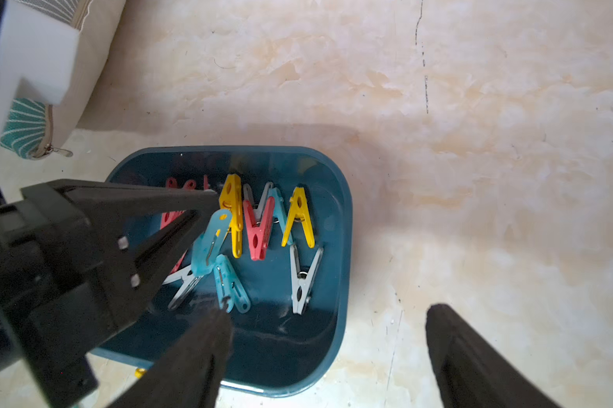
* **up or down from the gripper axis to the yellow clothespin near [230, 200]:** Down.
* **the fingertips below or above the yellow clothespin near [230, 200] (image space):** Below.
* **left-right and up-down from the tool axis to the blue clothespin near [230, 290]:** Left: 88 millimeters, down: 107 millimeters.
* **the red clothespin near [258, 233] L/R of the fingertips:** Left.
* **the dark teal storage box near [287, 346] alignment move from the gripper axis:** Left: 32 millimeters, down: 135 millimeters.
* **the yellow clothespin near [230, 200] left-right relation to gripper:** Left.
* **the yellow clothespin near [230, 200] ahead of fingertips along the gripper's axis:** 161 millimeters.
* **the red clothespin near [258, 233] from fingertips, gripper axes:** Left: 62 millimeters, down: 62 millimeters, forward: 133 millimeters.
